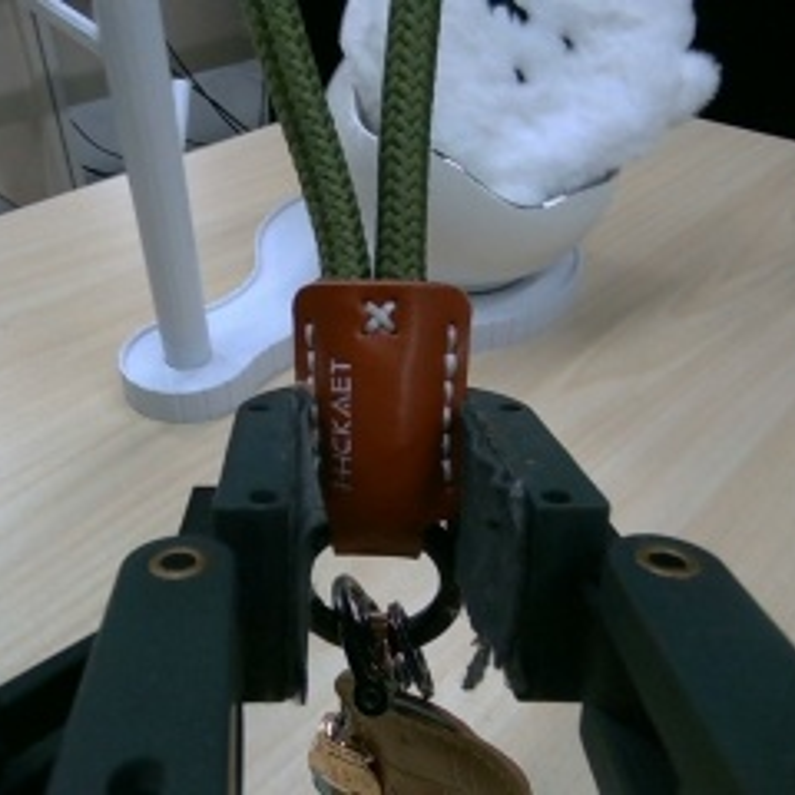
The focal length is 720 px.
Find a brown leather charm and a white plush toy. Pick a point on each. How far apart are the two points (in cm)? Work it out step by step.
Brown leather charm: at (382, 329), depth ≈ 9.8 cm
White plush toy: at (571, 74), depth ≈ 29.6 cm
Gap in the image plane ≈ 15.7 cm
Depth gap = 29.6 - 9.8 = 19.8 cm
Distance = √(gap in the image plane² + depth gap²) = √(15.7² + 19.8²) = 25.3 cm
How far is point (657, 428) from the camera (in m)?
0.284
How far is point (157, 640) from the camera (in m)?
0.060
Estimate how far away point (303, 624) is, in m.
0.081
